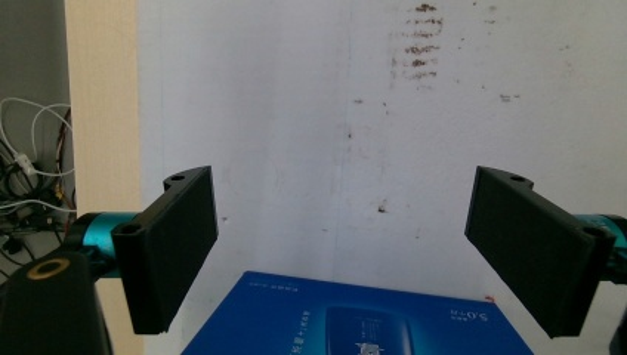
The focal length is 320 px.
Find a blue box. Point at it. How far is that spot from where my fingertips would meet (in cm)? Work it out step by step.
Where the fingertips would meet: at (340, 199), depth ≈ 11.4 cm
Blue box: at (281, 315), depth ≈ 25.9 cm
Forward = object depth − fingertip depth = 25.9 − 11.4 = 14.5 cm
Right of the fingertips ≈ -3.5 cm
Down from the fingertips ≈ 10.4 cm
Distance = √(forward² + right² + down²) = √(14.5² + (-3.5)² + 10.4²) = 18.2 cm
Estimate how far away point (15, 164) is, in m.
1.05
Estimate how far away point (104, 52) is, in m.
0.33
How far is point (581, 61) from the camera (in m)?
0.26
